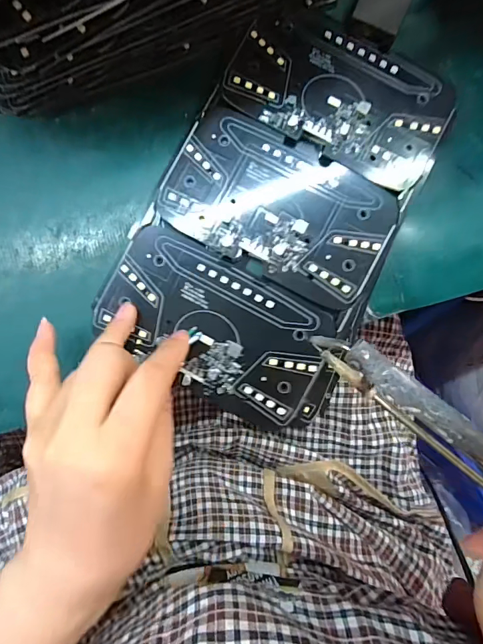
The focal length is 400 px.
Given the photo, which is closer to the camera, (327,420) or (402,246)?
(402,246)

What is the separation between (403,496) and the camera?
0.341 metres

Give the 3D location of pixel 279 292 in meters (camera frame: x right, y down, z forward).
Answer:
(0.022, -0.017, 0.230)

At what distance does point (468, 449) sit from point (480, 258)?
134 mm

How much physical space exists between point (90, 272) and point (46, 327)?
0.142ft

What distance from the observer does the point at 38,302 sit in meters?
0.234

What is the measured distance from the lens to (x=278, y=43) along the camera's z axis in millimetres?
234

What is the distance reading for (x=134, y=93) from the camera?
23.7 centimetres

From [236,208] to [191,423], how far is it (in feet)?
0.743

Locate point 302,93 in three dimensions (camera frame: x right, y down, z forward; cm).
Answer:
(3.6, -13.6, 23.4)

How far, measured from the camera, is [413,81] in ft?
0.775

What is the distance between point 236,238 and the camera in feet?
0.754

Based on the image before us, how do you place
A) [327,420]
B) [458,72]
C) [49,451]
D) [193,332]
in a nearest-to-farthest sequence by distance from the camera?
1. [49,451]
2. [193,332]
3. [458,72]
4. [327,420]

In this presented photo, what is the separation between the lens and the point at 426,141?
234 mm

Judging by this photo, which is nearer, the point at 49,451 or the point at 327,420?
the point at 49,451

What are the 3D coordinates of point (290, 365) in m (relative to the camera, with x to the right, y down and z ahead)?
(0.029, 0.025, 0.231)

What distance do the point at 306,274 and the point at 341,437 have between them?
0.574 ft

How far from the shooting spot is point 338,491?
1.089 ft

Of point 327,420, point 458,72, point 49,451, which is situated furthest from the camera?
point 327,420

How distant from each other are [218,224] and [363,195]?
87 millimetres

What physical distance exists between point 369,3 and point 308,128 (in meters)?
0.081

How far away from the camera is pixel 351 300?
0.231m

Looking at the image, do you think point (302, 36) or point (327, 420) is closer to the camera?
point (302, 36)
